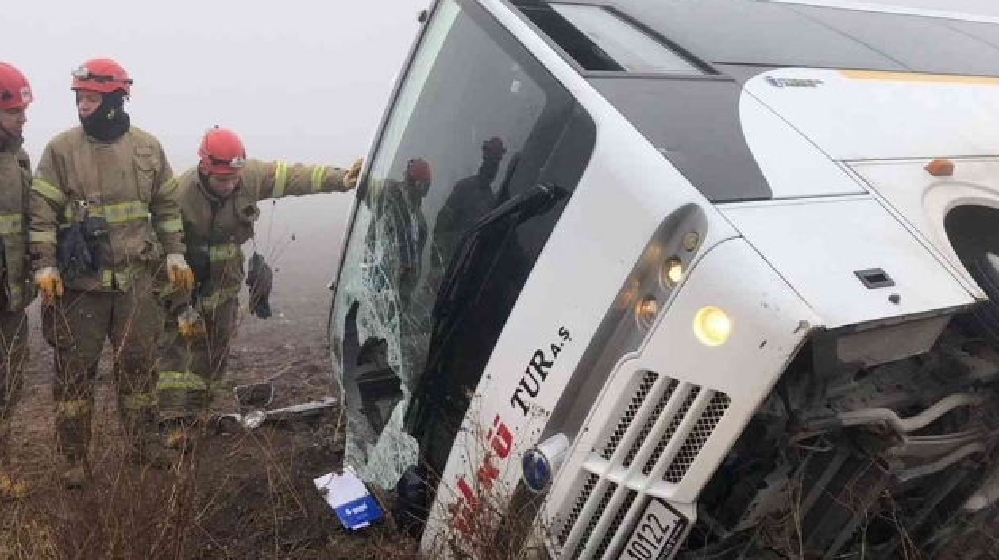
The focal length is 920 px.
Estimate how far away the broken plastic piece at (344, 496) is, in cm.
354.4
